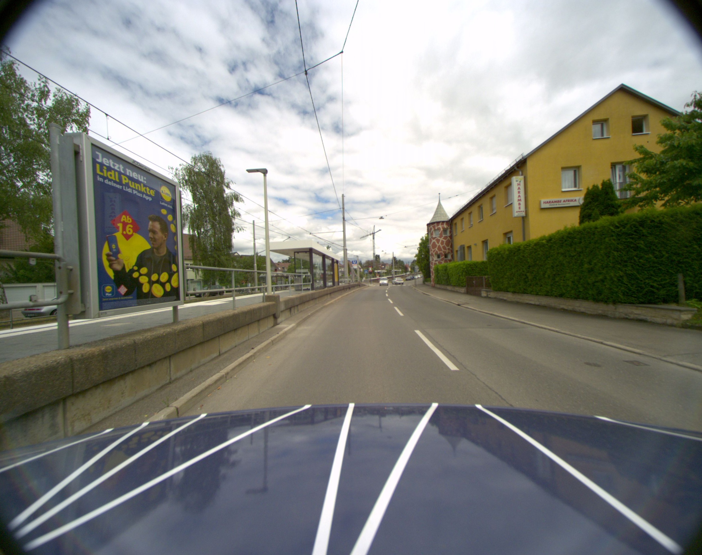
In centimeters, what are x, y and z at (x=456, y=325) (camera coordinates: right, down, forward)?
(360, 155, 852)

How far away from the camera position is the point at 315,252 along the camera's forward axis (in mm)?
14579

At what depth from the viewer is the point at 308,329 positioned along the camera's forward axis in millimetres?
8148

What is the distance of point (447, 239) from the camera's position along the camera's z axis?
30.4 metres

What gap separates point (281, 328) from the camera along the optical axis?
7.85 metres

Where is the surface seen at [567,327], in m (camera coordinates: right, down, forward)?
(6.33, 1.39, 7.24)

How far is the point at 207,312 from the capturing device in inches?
260

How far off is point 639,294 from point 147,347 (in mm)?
11007

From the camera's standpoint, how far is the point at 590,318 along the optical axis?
810cm

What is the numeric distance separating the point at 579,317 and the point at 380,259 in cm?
7066

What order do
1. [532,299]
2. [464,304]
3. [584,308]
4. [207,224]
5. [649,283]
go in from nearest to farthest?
[649,283] → [584,308] → [532,299] → [464,304] → [207,224]

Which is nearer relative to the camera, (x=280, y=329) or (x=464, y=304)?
(x=280, y=329)

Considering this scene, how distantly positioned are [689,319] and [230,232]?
28772 mm

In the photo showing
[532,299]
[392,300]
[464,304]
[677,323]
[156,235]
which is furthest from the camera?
[392,300]

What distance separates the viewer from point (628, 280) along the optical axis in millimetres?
6819

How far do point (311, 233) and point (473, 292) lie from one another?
1975 cm

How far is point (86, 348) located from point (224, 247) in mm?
23328

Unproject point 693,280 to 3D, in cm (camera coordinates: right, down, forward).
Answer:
(832, 0, 601)

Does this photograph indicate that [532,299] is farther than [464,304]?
No

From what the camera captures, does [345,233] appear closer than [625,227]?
No

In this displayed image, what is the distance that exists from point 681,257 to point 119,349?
37.7 feet

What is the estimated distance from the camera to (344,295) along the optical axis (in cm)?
2149

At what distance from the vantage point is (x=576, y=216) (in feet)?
48.1
